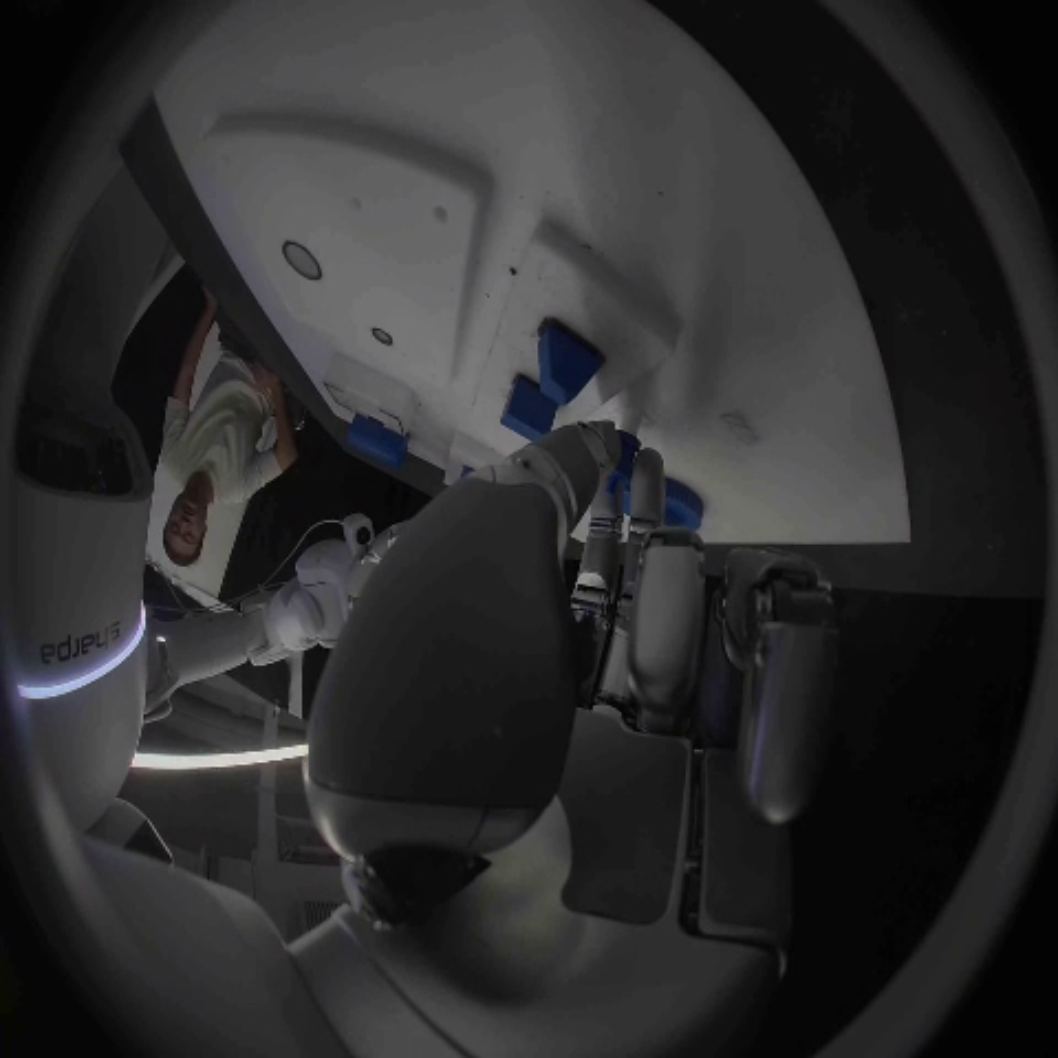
1. Give me the width of the blue block near (567, 362), please. Give it in inches.
Approx. 0.7 in
